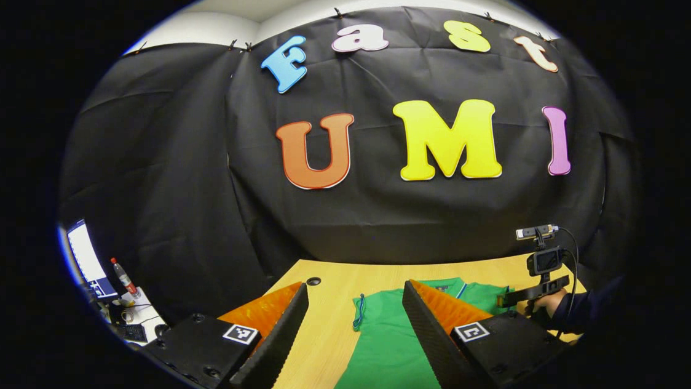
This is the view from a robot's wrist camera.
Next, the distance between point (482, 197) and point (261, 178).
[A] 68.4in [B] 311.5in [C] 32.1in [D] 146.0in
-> C
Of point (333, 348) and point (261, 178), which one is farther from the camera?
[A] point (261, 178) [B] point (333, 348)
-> A
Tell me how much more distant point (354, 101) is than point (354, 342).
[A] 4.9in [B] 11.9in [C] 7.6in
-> B
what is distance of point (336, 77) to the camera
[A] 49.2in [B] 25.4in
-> B
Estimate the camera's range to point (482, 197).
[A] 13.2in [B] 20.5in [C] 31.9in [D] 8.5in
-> B
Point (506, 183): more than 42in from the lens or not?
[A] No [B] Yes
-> A
